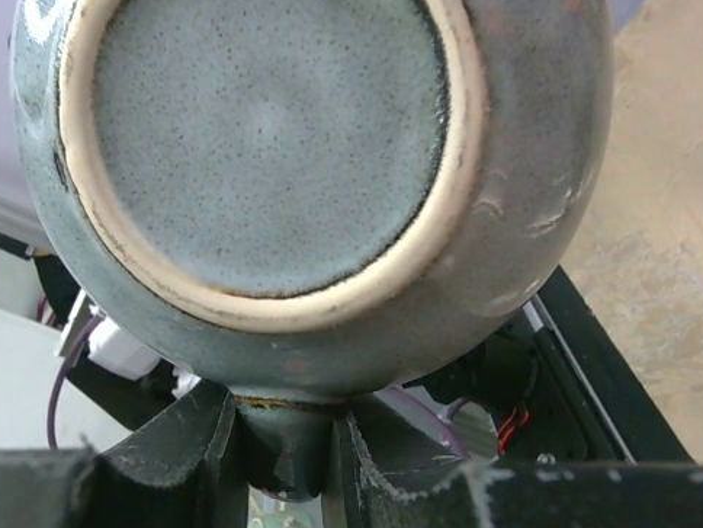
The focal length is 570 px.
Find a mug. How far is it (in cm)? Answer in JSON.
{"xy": [311, 144], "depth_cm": 7.1}
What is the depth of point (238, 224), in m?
0.073
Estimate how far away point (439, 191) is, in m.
0.070
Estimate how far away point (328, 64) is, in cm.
6.8
